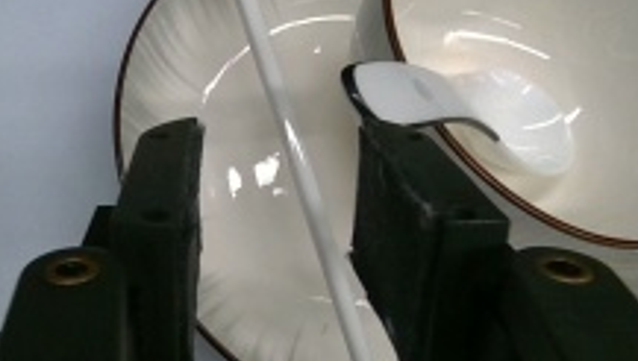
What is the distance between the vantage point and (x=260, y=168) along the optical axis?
21.2cm

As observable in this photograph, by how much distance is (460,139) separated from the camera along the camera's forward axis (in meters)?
0.163

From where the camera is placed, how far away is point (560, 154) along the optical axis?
22.8 cm

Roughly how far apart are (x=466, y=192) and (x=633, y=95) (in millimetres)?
168

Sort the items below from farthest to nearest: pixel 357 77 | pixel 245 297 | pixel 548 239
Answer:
pixel 245 297 > pixel 548 239 > pixel 357 77

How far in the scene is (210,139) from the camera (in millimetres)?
210

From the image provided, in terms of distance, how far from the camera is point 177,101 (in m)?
0.207

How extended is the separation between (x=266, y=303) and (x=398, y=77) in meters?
0.087

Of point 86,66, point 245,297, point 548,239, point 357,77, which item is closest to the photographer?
point 357,77

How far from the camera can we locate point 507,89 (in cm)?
23.2

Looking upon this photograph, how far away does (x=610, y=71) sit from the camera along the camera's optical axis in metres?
0.226

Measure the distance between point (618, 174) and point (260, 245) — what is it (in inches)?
4.56

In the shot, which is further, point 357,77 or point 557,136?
point 557,136

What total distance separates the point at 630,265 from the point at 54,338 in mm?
199

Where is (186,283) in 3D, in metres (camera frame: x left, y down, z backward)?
(0.017, 0.013, -0.081)

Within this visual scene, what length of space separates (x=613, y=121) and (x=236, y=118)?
0.125 m

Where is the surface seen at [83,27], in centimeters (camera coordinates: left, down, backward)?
(8.5, -5.5, -22.0)

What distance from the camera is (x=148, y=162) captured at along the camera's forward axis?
0.093m

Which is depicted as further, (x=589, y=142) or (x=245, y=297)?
(x=589, y=142)

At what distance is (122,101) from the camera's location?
178 mm

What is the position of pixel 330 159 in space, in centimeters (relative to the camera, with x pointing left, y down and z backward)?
(-0.3, -0.7, -22.4)

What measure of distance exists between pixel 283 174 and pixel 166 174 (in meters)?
0.125

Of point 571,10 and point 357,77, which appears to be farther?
point 571,10
